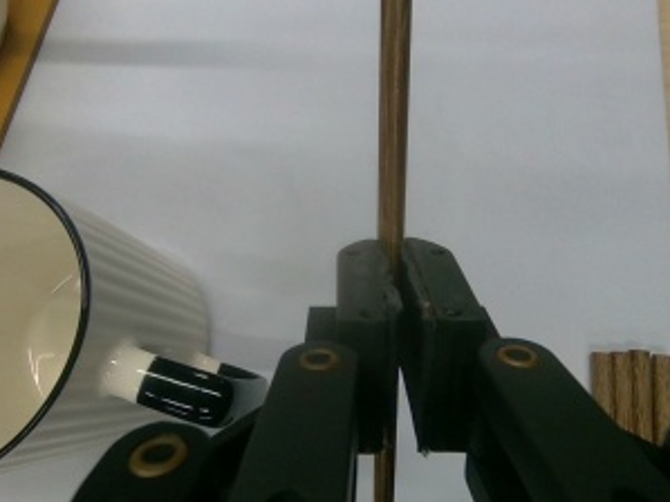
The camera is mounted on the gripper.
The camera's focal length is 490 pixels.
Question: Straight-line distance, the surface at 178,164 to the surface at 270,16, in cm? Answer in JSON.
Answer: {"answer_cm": 9.4}

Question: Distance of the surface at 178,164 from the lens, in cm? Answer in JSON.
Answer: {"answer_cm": 24.1}

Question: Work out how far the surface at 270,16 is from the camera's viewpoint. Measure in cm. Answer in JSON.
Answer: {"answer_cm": 25.7}

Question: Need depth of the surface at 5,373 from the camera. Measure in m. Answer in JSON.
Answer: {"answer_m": 0.204}

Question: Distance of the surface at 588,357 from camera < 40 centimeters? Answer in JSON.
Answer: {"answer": true}

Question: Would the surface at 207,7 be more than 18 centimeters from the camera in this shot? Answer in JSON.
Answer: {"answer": true}

